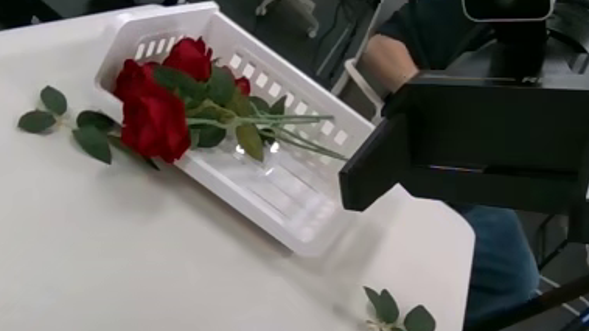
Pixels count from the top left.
Prompt: If the leaf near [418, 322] is to end up where the red flower near [188, 56] is now, must it go left or right in the camera view?
Response: Left

Prompt: In a copy of this image mirrored top-to-bottom, is the leaf to the right or left of the red flower near [188, 56]?
Response: Right

